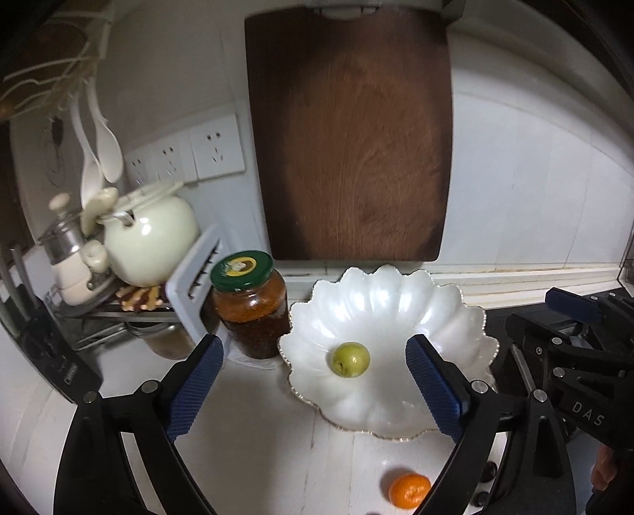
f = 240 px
Input: How far back from the lens is pixel x=202, y=367?
Output: 0.087 m
Input: What is the Euclidean distance between pixel x=475, y=214 and pixel x=297, y=366?
Output: 0.363 m
Input: Which is at less depth: pixel x=475, y=214 or the bench at x=257, y=428?
Output: the bench at x=257, y=428
Input: Of pixel x=174, y=415 and pixel x=306, y=63, which has the smaller depth?
Output: pixel x=174, y=415
Input: Please verify whether the lens is less than 0.2 m from pixel x=297, y=366. Return a boolean.
Output: false
Input: Tell me how far into the scene pixel x=402, y=123 sits, measured from the camera.
Output: 0.254 m
